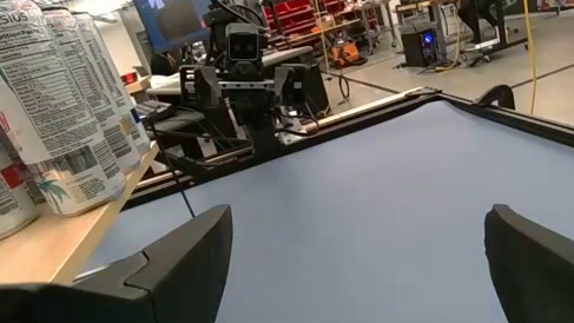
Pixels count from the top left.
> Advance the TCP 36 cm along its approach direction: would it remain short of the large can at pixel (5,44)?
no
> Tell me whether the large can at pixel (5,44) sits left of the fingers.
yes
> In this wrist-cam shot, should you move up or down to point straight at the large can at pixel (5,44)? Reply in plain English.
For the jaws to point directly at the large can at pixel (5,44), the camera frame direction is up.
